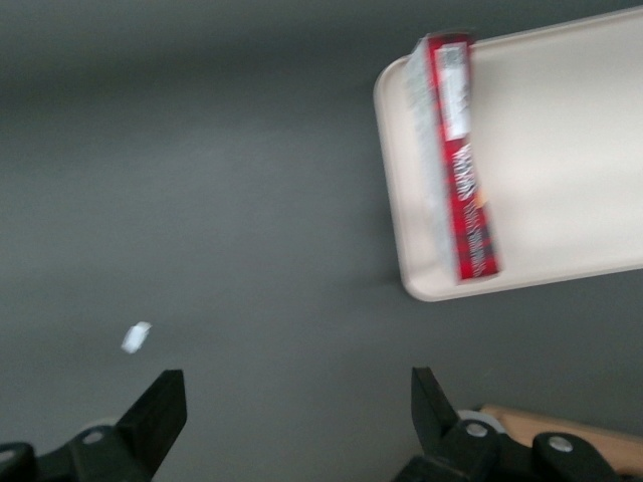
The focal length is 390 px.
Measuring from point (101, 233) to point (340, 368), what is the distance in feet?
1.090

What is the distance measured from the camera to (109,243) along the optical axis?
46.6 centimetres

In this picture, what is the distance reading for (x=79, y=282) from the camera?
47.8 centimetres

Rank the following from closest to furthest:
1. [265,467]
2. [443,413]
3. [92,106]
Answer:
[443,413] < [92,106] < [265,467]

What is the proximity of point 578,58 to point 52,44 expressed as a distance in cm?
55.9

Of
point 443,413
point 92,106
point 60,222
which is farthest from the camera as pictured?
point 60,222

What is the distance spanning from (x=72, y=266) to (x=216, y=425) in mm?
271

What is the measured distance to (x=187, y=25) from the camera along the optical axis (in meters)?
0.412

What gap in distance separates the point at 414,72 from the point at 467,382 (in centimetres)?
36.7

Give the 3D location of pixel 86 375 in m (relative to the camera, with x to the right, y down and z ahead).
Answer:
(-0.309, 0.168, 0.504)

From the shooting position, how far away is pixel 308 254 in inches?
18.04

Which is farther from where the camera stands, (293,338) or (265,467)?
(265,467)

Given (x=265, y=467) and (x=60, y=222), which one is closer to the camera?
(x=60, y=222)

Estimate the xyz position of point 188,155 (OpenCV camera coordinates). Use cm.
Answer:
(-15.4, -10.3, 44.1)

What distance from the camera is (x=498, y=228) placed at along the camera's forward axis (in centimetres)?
44.0

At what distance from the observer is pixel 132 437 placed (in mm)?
111

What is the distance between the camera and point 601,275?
0.448m

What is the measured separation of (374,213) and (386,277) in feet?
0.255

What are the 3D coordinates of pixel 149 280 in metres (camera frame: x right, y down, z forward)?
(-0.214, 0.042, 0.474)

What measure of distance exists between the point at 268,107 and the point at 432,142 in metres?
0.180

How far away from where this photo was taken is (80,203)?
458 millimetres

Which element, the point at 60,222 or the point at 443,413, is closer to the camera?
the point at 443,413

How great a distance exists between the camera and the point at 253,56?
0.416 metres
